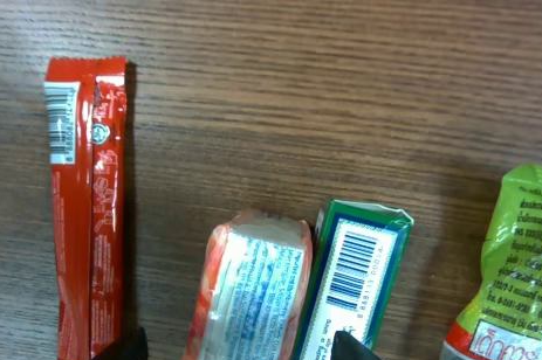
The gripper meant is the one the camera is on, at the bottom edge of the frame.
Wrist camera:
> Sideways distance, fingertips to the small orange-red plastic packet at (83, 87), in millimetres?
60 left
> Can you tell how far the small orange-red plastic packet at (83, 87) is from the camera, in millimetres? Number only.
147
> As viewed from the wrist camera, by how much is the small orange-red plastic packet at (83, 87) above or below the gripper's line, in millimetres?
53 up
